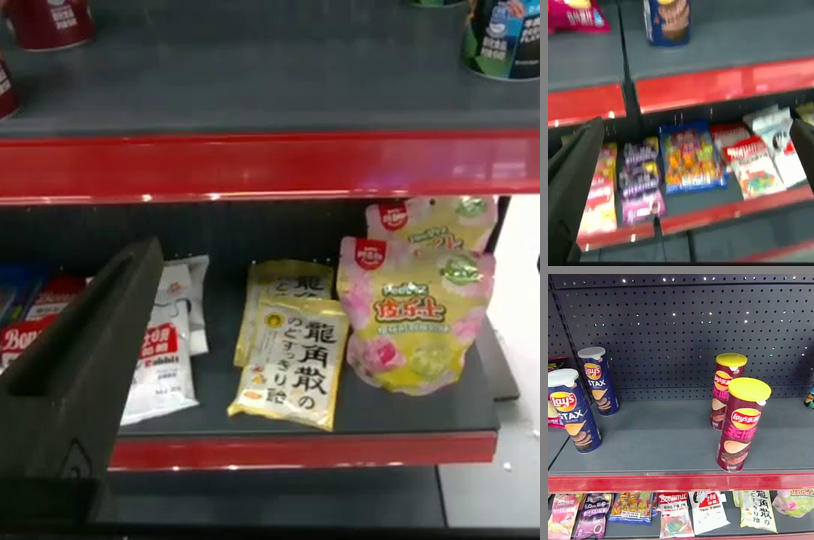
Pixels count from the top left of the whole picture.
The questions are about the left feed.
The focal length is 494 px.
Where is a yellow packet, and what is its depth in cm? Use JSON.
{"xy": [293, 360], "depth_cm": 65.0}
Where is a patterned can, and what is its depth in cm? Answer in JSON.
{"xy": [515, 35], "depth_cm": 31.4}
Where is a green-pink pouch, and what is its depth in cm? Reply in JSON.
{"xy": [422, 300], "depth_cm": 56.0}
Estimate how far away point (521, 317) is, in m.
1.355
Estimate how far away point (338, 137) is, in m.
0.300
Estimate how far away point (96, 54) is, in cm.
39.3
